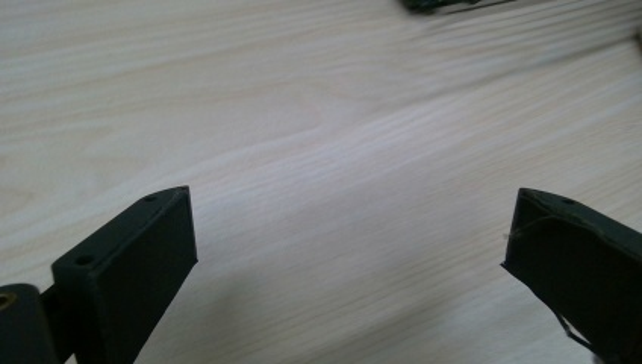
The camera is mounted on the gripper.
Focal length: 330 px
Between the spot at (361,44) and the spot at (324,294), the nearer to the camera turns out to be the spot at (324,294).
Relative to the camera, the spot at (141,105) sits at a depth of 15.0 centimeters.
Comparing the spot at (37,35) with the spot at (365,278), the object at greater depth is the spot at (37,35).
